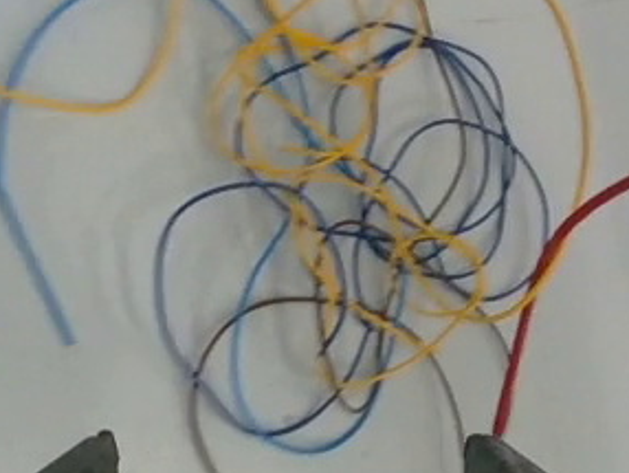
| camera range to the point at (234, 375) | 314 mm |
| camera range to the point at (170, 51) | 319 mm |
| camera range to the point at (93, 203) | 295 mm |
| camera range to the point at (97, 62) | 303 mm |
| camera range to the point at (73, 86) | 297 mm |
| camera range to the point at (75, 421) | 280 mm |
